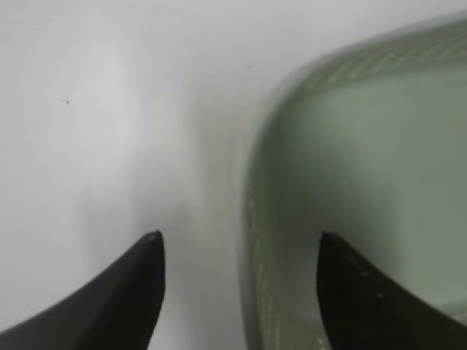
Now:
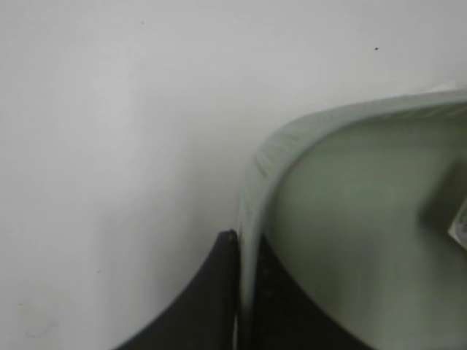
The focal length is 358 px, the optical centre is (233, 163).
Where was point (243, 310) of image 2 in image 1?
on the gripper
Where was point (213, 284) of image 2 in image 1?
on the gripper
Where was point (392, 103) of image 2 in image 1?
out of view
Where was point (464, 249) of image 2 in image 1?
out of view
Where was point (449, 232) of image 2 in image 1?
out of view
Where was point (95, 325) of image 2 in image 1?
out of view
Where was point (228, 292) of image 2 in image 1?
on the gripper
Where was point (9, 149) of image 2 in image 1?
out of view
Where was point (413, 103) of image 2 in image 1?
out of view
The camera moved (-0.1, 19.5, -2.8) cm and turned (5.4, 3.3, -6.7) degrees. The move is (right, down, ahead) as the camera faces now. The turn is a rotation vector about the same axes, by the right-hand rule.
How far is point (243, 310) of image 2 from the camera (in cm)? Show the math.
In image 1: it moves with the camera, so can't triangulate
Depth by eye ≈ 10.6 cm
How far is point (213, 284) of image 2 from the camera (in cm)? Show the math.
In image 1: it moves with the camera, so can't triangulate
Depth by eye ≈ 8.5 cm
